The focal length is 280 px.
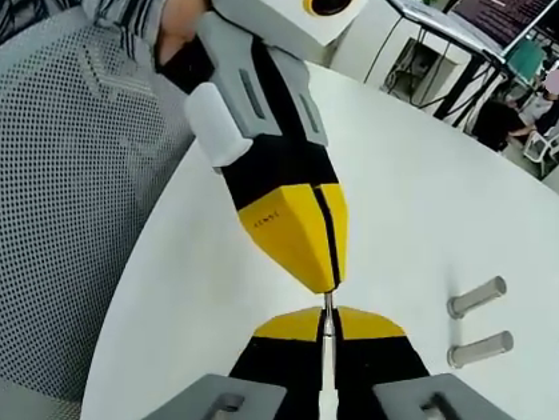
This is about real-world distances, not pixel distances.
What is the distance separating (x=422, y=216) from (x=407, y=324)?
5.46 inches

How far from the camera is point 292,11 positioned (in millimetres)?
110

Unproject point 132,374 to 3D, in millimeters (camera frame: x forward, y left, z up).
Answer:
(149, 102, -112)

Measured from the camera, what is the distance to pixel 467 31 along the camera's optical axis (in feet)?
1.520

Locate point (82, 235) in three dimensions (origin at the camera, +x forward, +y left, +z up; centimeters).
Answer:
(18.2, 15.6, -2.3)

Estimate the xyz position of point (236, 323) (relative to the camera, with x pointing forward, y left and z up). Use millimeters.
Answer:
(192, 32, -82)

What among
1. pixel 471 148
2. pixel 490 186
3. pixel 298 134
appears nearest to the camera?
pixel 298 134

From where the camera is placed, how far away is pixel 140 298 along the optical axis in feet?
0.596

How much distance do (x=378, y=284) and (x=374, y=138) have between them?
21.5 cm

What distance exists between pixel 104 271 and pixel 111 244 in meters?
0.024

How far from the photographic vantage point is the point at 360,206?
287mm

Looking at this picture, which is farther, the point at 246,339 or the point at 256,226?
the point at 246,339

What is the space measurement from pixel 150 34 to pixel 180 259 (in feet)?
0.522

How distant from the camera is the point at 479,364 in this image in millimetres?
205

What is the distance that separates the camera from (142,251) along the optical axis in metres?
0.201

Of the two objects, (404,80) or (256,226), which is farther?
(404,80)

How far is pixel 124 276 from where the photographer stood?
0.186 metres

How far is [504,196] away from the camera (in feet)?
1.305

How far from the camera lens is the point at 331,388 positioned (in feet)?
0.580

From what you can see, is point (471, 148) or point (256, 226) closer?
point (256, 226)

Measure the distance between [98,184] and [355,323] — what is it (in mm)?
210

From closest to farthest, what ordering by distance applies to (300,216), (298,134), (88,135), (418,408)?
(418,408) < (300,216) < (298,134) < (88,135)

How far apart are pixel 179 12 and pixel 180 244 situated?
0.164m
